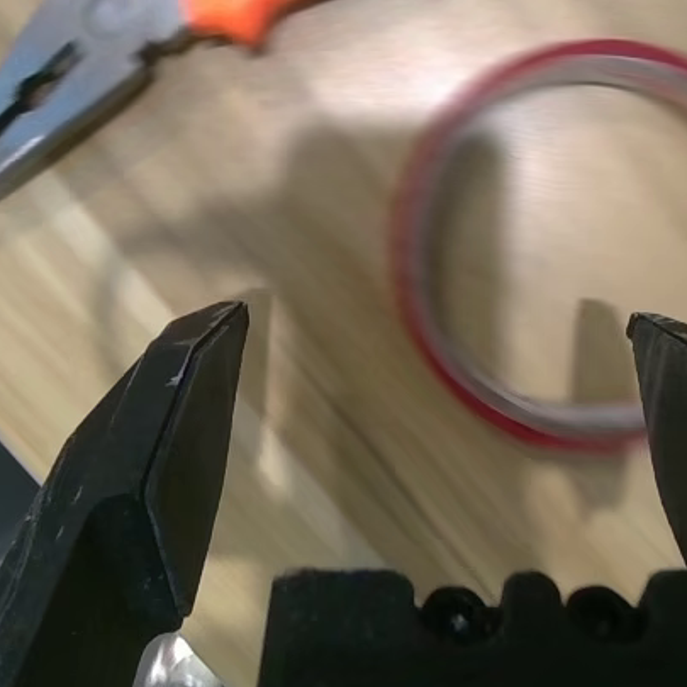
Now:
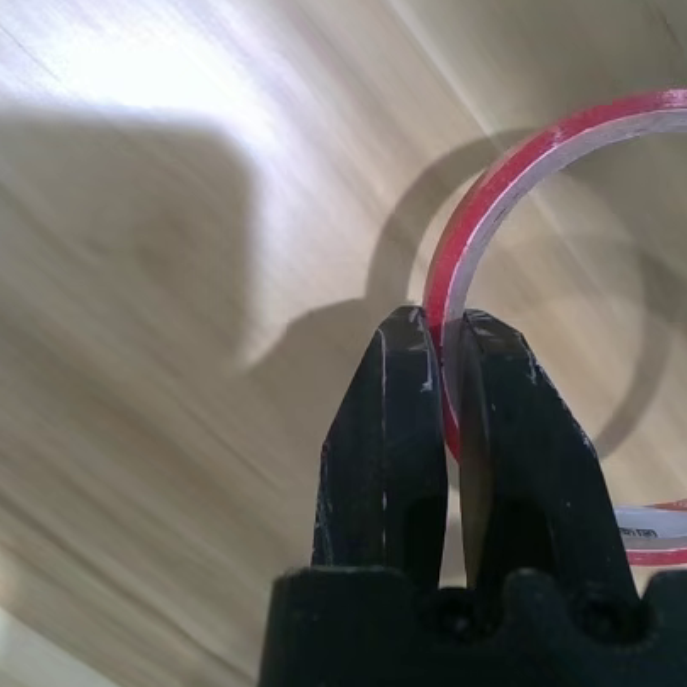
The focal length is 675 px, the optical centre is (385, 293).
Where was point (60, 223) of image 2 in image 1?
[454, 259]
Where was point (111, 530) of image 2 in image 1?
[453, 507]
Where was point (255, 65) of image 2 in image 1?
[632, 136]
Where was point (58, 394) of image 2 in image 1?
[432, 393]
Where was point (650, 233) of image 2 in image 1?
out of view
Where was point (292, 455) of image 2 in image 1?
[609, 481]
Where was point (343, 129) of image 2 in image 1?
out of view
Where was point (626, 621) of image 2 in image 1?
on the gripper
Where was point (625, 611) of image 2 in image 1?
on the gripper
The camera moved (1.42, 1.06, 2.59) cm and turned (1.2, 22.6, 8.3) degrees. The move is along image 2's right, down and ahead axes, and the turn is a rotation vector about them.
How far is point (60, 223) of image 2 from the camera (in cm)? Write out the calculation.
Same point in image 1: (454, 259)
Lens distortion: small
Without the rotation = (454, 259) rotated by (-1.2, -22.6, -8.3) degrees = (178, 282)
Disparity in x = 178 - 60 = 118 px
Pixels from centre = 178 - 385 = -207 px
Depth = (focal length * move right - pixels from centre * move ahead) / disparity = (675 * 1.42 - (-207) * 2.59) / 118 = (958.5 - (-536.13)) / 118 = 1494.63 / 118 = 12.7 cm
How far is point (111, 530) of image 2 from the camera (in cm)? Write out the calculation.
Same point in image 1: (453, 507)
Lens distortion: small
Without the rotation = (453, 507) rotated by (-1.2, -22.6, -8.3) degrees = (215, 537)
Disparity in x = 215 - 111 = 104 px
Pixels from centre = 215 - 385 = -170 px
Depth = (focal length * move right - pixels from centre * move ahead) / disparity = (675 * 1.42 - (-170) * 2.59) / 104 = (958.5 - (-440.3)) / 104 = 1398.8 / 104 = 13.4 cm
